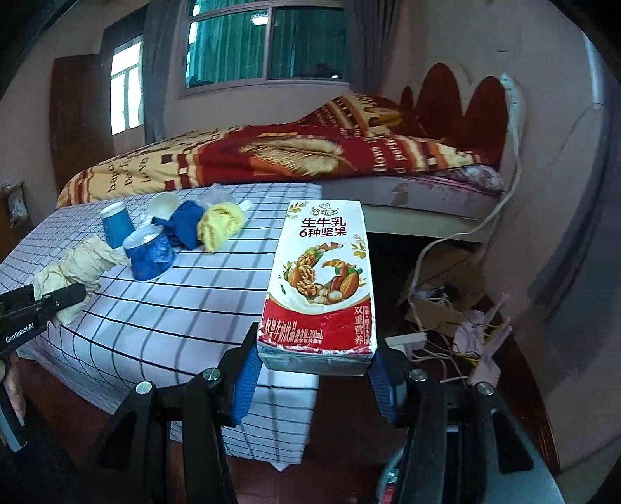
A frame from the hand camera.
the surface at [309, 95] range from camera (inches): 65.3
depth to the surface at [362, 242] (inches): 5.1
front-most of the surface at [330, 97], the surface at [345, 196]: surface at [345, 196]
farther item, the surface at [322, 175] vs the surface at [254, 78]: surface at [254, 78]
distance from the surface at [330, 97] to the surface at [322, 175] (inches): 62.7
